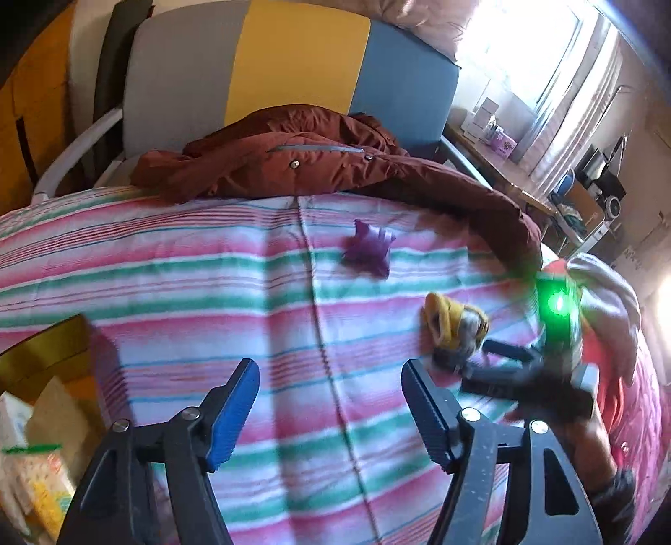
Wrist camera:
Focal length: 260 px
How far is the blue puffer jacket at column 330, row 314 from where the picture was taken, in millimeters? not visible
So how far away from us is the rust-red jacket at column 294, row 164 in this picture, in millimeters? 273
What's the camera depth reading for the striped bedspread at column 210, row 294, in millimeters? 215
